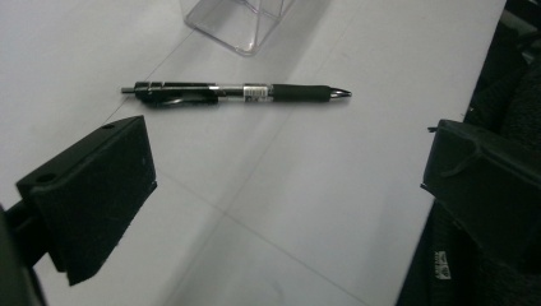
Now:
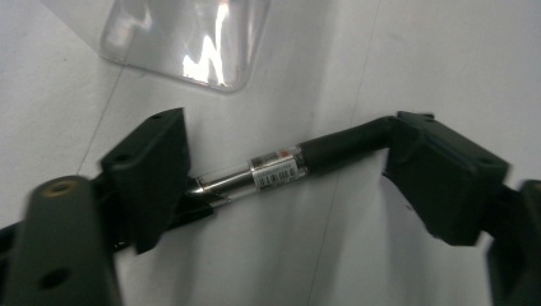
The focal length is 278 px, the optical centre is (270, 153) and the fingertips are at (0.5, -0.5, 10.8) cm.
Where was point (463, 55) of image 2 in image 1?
[382, 74]
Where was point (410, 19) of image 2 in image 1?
[356, 49]
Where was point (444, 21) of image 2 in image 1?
[376, 54]
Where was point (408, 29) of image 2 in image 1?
[353, 53]
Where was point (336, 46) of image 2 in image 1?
[309, 50]
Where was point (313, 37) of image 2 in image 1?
[298, 43]
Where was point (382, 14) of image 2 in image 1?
[340, 42]
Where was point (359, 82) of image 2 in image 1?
[317, 70]
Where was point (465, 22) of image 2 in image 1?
[387, 58]
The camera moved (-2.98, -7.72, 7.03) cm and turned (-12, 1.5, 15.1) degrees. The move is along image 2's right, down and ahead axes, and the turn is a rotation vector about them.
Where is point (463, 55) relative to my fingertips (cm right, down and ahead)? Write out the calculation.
Match in image 1: (382, 74)
Lens distortion: small
Corrected for the turn = (382, 74) rotated by (12, -1.5, -15.1) degrees = (350, -21)
Shift in x = 350 - 463 = -113 px
Pixels from centre = 350 - 270 = 80 px
Depth = (focal length * move right - pixels from centre * move ahead) / shift = (278 * (-2.98) - 80 * 7.03) / (-113) = (-828.44 - 562.4) / (-113) = -1390.84 / (-113) = 12.3 cm
Right of the camera = (x - centre x) * depth / focal length = (463 - 270) * 12.3 / 278 = 8.5 cm
Down from the camera = (y - centre y) * depth / focal length = (55 - 153) * 12.3 / 278 = -4.3 cm
Offset = (right, down, depth) - fingertips = (8.5, -4.3, 12.3) - (0.5, -0.5, 10.8) = (8.0, -3.8, 1.5) cm
Between the fingers? no
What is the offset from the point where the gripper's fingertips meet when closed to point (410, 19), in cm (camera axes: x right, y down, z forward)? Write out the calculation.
Match in image 1: (356, 49)
Lens distortion: small
Corrected for the turn = (356, 49) rotated by (12, -1.5, -15.1) degrees = (316, -44)
Shift in x = 316 - 410 = -94 px
Pixels from centre = 316 - 270 = 46 px
Depth = (focal length * move right - pixels from centre * move ahead) / shift = (278 * (-2.98) - 46 * 7.03) / (-94) = (-828.44 - 323.38) / (-94) = -1151.82 / (-94) = 12.3 cm
Right of the camera = (x - centre x) * depth / focal length = (410 - 270) * 12.3 / 278 = 6.2 cm
Down from the camera = (y - centre y) * depth / focal length = (19 - 153) * 12.3 / 278 = -5.9 cm
Offset = (right, down, depth) - fingertips = (6.2, -5.9, 12.3) - (0.5, -0.5, 10.8) = (5.7, -5.4, 1.5) cm
Between the fingers? no
